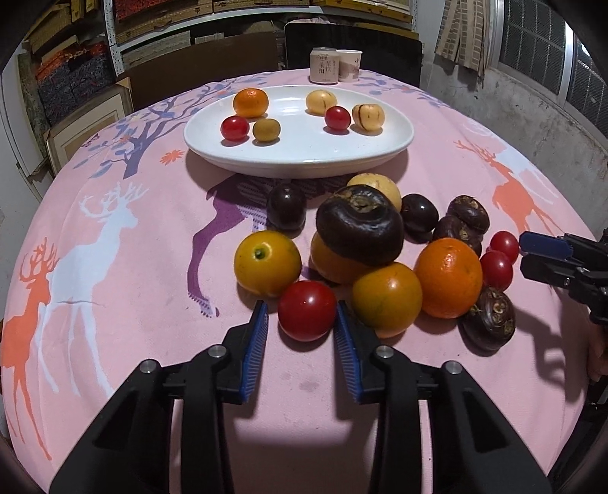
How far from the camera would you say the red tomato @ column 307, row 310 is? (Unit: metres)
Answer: Approx. 0.103 m
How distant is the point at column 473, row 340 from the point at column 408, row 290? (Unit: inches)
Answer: Approx. 2.6 in
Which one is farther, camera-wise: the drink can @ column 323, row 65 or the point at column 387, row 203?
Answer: The drink can @ column 323, row 65
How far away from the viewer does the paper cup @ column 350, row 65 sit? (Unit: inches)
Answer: Approx. 16.2 in
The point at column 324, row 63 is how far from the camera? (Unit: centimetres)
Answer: Approx. 38.7 cm
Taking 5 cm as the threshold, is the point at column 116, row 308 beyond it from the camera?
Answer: Yes
